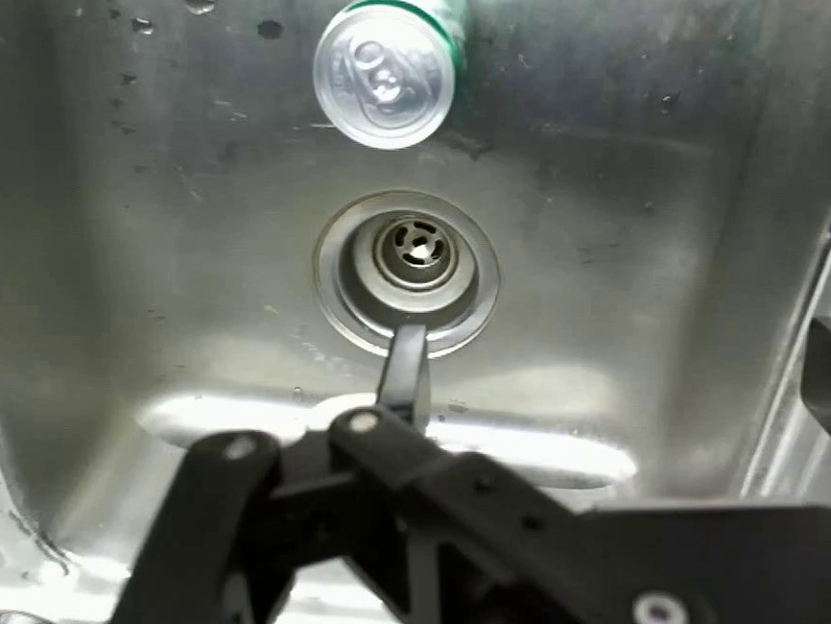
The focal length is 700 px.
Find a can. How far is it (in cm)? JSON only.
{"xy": [387, 77], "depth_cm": 26.6}
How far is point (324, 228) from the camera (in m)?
0.42
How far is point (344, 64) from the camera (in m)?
0.27
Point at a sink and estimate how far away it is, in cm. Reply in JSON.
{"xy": [614, 182], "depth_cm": 39.4}
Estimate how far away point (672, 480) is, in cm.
44.9
